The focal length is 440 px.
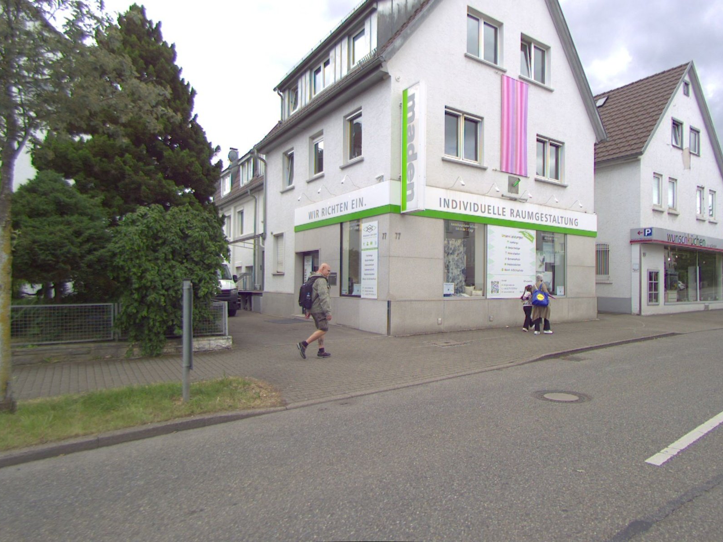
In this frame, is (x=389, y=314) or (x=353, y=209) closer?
(x=389, y=314)

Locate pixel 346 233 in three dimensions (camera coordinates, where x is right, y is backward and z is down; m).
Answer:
(-0.48, -14.94, -1.21)

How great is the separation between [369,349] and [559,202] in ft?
33.7

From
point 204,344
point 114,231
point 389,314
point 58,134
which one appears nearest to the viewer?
point 58,134

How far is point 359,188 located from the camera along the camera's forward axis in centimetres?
1249

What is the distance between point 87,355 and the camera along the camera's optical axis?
7971 millimetres

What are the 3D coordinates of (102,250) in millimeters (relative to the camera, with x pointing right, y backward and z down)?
(-4520, -7904, -342)

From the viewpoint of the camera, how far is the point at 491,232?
1357 centimetres

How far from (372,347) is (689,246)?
67.8ft

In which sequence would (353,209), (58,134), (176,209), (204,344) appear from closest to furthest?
1. (58,134)
2. (204,344)
3. (176,209)
4. (353,209)

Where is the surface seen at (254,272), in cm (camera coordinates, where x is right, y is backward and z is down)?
(-601, -2514, 6)

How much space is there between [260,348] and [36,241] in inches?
161

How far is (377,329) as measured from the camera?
38.1 feet

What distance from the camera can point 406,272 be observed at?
11.8 metres

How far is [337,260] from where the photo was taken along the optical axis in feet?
44.5

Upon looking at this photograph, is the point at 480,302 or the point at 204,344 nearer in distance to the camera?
the point at 204,344

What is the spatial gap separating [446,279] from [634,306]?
10.1m

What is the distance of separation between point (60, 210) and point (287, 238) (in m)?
9.06

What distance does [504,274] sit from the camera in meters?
13.9

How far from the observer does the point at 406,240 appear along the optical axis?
11.7 metres

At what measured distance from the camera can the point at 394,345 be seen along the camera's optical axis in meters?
9.62

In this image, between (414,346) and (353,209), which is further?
(353,209)

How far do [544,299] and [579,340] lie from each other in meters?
1.94
